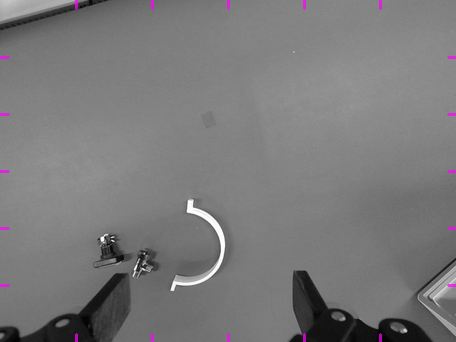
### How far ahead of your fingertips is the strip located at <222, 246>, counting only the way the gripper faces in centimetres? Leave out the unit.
39.4

